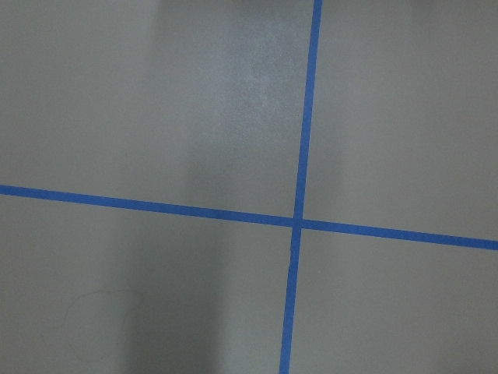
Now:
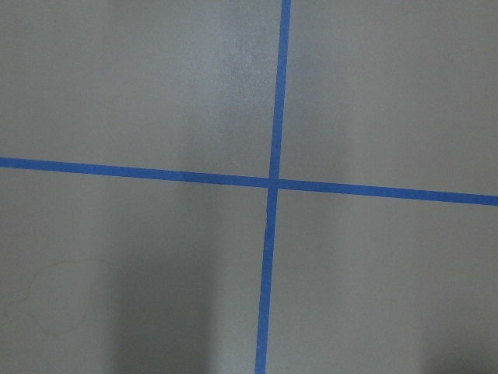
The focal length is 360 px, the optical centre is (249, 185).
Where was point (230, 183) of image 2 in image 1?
[257, 221]
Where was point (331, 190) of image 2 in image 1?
[352, 231]
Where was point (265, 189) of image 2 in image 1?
[290, 228]
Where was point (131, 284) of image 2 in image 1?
[161, 314]
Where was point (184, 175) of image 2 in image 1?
[213, 212]
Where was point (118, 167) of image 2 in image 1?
[152, 203]
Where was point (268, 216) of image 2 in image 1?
[292, 254]
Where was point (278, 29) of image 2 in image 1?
[305, 78]
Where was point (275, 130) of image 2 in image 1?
[299, 172]
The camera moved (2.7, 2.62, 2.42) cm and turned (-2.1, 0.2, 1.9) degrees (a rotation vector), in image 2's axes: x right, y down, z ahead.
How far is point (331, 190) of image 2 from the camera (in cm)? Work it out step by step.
Same point in image 1: (352, 231)
Lens distortion: small
With the camera's turn undone = (352, 231) rotated by (2.1, -0.2, -1.9) degrees = (351, 214)
Parallax in y = 214 - 190 = 24 px
Pixels from centre = 214 - 185 = 29 px
Depth = (focal length · move down - pixels from centre · move ahead) / parallax = (360 · 2.62 - 29 · 2.42) / 24 = (943.2 - 70.18) / 24 = 873.02 / 24 = 36.4 cm
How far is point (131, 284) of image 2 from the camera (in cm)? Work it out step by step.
Same point in image 1: (161, 314)
Lens distortion: small
With the camera's turn undone = (161, 314) rotated by (2.1, -0.2, -1.9) degrees = (165, 302)
Parallax in x = 165 - 131 = 34 px
Pixels from centre = 165 - 249 = -84 px
Depth = (focal length · move right - pixels from centre · move ahead) / parallax = (360 · 2.7 - (-84) · 2.42) / 34 = (972 - (-203.28)) / 34 = 1175.28 / 34 = 34.6 cm
